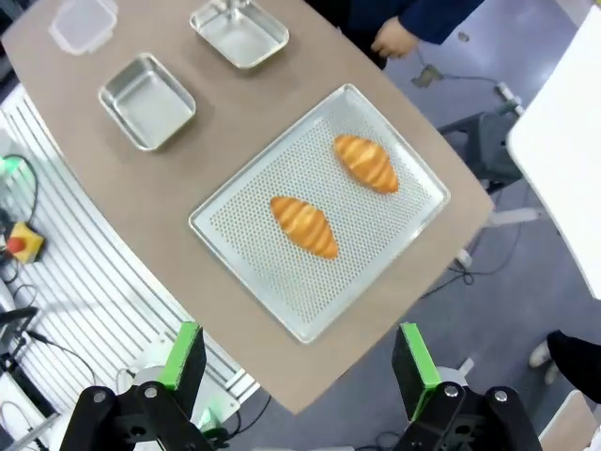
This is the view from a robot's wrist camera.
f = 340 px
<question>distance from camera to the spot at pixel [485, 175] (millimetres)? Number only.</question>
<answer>1229</answer>
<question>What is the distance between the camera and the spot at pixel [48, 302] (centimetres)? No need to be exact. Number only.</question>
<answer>66</answer>
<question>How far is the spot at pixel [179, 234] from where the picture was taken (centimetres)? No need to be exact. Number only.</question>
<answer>58</answer>
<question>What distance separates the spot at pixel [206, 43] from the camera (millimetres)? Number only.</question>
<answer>602</answer>
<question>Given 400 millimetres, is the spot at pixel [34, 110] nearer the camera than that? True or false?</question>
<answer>False</answer>
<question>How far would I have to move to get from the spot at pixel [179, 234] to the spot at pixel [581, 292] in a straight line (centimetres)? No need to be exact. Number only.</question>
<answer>244</answer>
